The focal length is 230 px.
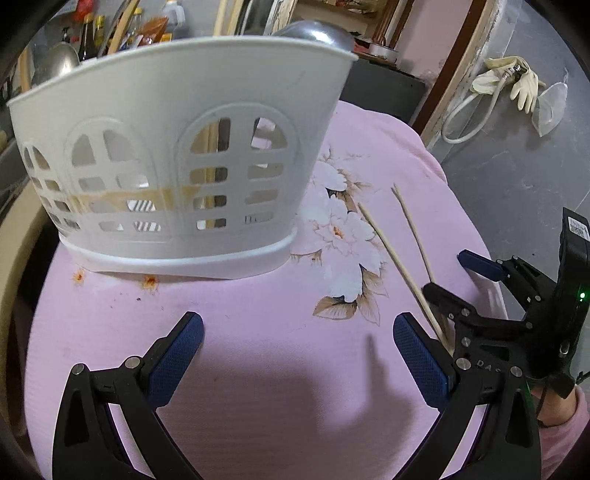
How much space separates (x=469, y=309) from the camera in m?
0.130

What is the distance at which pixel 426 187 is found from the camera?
28.1 centimetres

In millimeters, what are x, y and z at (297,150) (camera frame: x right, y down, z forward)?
(0, -40, 85)

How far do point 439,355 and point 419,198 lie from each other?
0.242 m

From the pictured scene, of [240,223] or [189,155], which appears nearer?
[189,155]

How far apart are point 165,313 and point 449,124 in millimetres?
1083

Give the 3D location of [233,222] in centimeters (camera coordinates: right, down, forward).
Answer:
(-3.0, -1.3, 10.3)

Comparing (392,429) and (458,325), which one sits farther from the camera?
(458,325)

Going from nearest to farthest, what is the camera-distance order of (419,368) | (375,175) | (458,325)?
(419,368) < (458,325) < (375,175)

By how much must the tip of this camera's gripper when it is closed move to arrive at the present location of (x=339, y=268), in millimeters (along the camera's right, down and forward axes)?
(31, -21, 29)

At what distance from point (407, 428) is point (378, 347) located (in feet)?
0.214

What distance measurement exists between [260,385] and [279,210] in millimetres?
93

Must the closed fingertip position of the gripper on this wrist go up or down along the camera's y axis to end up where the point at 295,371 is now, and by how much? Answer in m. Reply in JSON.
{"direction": "down", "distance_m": 0.034}

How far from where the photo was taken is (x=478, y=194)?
0.653 meters

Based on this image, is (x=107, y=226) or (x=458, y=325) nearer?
(x=107, y=226)

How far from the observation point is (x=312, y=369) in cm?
11.7

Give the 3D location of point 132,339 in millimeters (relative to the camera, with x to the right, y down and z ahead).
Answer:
(-94, 52, 98)

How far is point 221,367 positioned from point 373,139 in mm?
368

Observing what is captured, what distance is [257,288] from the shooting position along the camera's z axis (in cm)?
13.8

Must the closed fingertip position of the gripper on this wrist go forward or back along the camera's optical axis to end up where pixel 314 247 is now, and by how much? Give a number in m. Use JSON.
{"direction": "forward", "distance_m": 0.035}

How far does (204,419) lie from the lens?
85 mm

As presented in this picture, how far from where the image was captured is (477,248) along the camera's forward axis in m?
0.234

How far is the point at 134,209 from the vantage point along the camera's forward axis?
0.081m

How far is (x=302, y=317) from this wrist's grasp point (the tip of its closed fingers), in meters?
0.009

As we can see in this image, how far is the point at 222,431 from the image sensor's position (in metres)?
0.084

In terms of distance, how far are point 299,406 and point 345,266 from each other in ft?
0.329

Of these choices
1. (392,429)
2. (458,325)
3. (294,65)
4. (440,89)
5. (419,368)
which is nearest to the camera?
(294,65)
